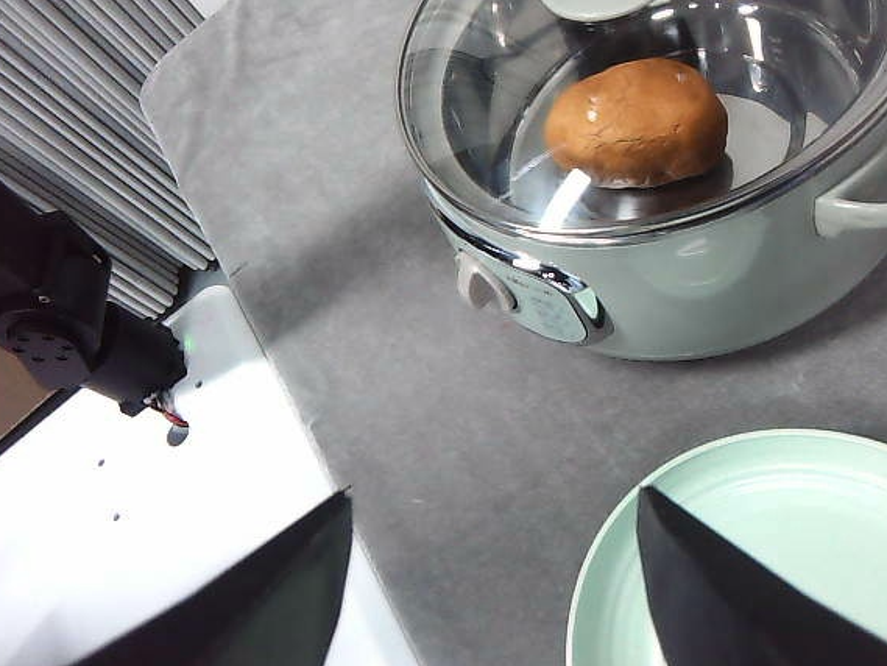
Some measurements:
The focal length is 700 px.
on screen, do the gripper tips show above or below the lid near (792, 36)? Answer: below
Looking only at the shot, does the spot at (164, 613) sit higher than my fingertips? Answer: no
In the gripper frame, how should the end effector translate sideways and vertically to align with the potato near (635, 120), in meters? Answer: right 0.069 m / up 0.049 m
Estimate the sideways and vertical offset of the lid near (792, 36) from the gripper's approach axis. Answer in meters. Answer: right 0.157 m / up 0.088 m
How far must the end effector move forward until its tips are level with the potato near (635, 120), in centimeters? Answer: 25.3 cm
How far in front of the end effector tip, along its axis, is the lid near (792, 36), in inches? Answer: 11.7 in
